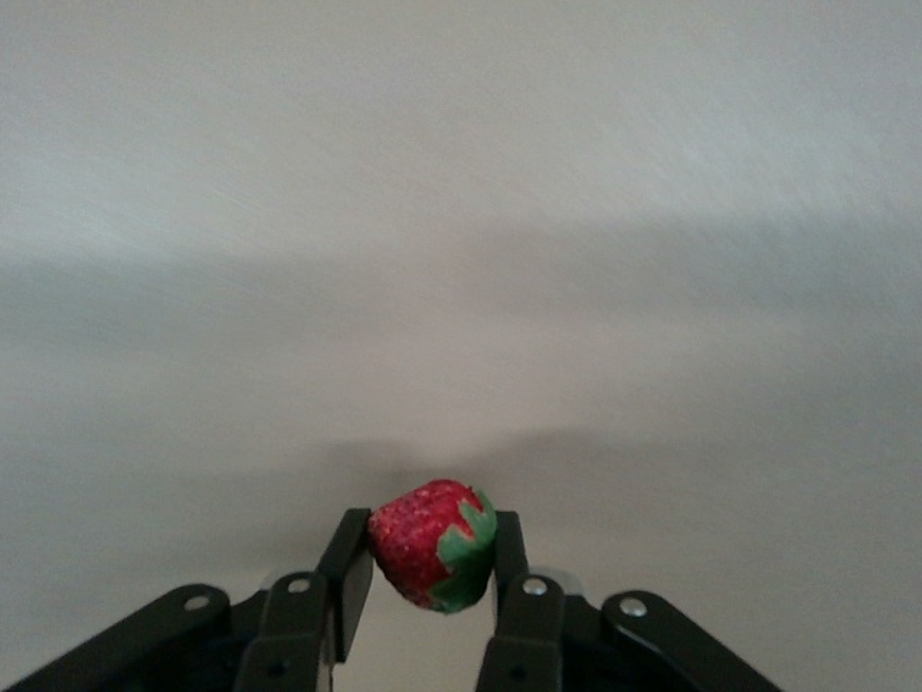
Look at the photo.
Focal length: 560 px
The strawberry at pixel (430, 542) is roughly 3.0 cm across.
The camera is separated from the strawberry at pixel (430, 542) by 13.3 cm.
